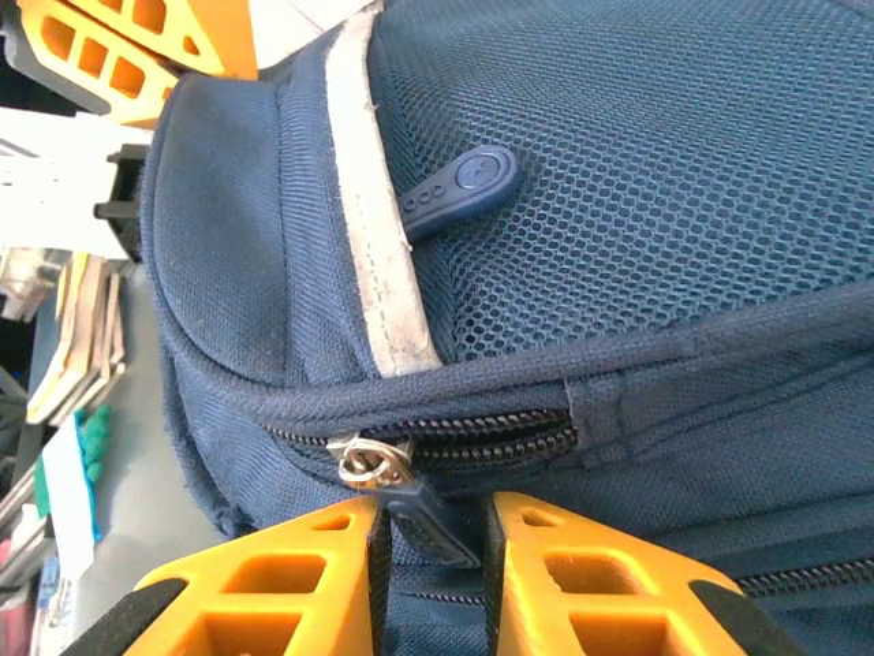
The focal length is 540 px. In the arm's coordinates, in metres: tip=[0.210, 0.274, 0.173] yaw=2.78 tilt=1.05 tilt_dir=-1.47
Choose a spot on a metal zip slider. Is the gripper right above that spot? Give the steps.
Metal zip slider: at (372, 465)
Going straight down, the gripper lands at: (437, 518)
Gap right in the picture ≈ -0.002 m
Gap up in the picture ≈ 0.007 m
Picture right, in the arm's axes = (cos(yaw), sin(yaw)) = (cos(2.78), sin(2.78)) = (-0.935, 0.354)
Picture up, in the arm's axes = (-sin(yaw), cos(yaw)) = (-0.354, -0.935)
Move = gap right × picture right + gap up × picture up = -0.002 × (-0.935, 0.354) + 0.007 × (-0.354, -0.935) = (-0.001, -0.007) m
New position = tip + move = (0.210, 0.274) + (-0.001, -0.007) = (0.209, 0.267) m
Length of the move = √((-0.001)² + (-0.007)²) = 0.007 m
Lined up (within 0.02 m)? 0.007 < 0.02, so yes
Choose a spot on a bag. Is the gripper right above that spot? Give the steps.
Bag: at (630, 347)
Going straight down, the gripper lands at: (437, 518)
Gap right in the picture ≈ 0.038 m
Gap up in the picture ≈ 0.022 m
Picture right, in the arm's axes = (cos(yaw), sin(yaw)) = (cos(2.78), sin(2.78)) = (-0.935, 0.354)
Picture up, in the arm's axes = (-sin(yaw), cos(yaw)) = (-0.354, -0.935)
Move = gap right × picture right + gap up × picture up = 0.038 × (-0.935, 0.354) + 0.022 × (-0.354, -0.935) = (-0.043, -0.007) m
New position = tip + move = (0.210, 0.274) + (-0.043, -0.007) = (0.167, 0.267) m
Length of the move = √((-0.043)² + (-0.007)²) = 0.044 m
Lined up (within 0.02 m)? 0.044 ≥ 0.02, so no
